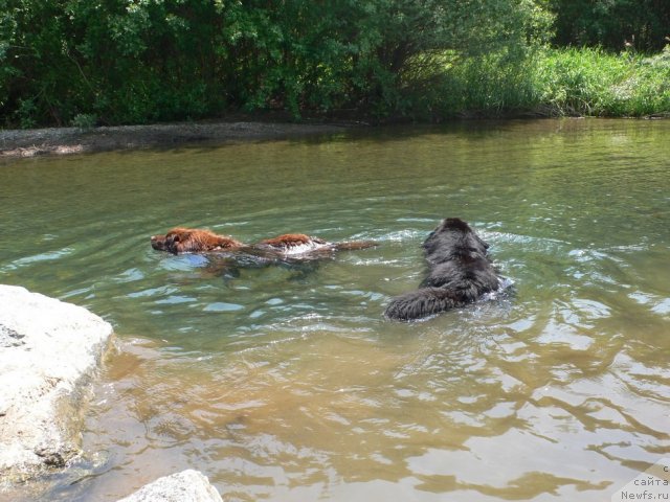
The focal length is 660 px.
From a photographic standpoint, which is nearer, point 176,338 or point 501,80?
point 176,338

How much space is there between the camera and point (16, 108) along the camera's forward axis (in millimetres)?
20172

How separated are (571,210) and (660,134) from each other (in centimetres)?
852

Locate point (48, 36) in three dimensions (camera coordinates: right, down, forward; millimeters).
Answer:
(-7991, -6004, 18469)

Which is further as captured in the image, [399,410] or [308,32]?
[308,32]

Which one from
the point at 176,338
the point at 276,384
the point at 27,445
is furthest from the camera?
the point at 176,338

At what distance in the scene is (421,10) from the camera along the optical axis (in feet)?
61.9

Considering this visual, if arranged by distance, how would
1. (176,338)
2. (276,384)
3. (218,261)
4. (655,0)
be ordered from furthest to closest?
(655,0), (218,261), (176,338), (276,384)

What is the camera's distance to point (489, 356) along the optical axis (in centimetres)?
463

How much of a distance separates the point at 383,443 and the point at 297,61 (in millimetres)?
18251

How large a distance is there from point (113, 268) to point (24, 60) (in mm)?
14997

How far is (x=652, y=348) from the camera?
184 inches

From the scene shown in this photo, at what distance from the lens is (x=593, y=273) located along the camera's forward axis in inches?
248

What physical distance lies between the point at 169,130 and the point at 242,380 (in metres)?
14.7

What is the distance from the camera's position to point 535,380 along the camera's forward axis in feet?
14.0

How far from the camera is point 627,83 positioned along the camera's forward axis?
2044 cm

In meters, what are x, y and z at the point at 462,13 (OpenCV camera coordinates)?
(3.69, -6.92, 19.22)

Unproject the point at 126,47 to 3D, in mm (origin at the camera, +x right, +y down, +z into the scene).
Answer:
(-5503, -5365, 17438)

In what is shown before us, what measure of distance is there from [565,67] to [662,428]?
1939 cm

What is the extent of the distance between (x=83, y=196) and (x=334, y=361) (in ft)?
25.6

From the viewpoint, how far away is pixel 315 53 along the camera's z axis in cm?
1911

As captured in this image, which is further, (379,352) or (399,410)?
(379,352)

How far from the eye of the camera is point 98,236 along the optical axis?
840cm
